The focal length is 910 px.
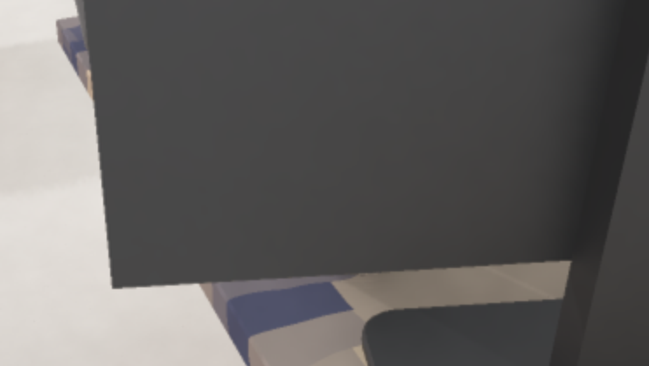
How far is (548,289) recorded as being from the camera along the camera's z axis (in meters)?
0.634

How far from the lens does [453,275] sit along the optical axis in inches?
25.20

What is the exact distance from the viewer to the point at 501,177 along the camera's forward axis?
0.439m

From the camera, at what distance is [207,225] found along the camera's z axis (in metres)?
0.425

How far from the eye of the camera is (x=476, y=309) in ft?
1.965

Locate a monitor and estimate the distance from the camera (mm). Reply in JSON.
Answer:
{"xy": [534, 30], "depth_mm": 398}

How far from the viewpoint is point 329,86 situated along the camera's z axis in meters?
0.396

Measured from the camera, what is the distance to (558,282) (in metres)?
0.641
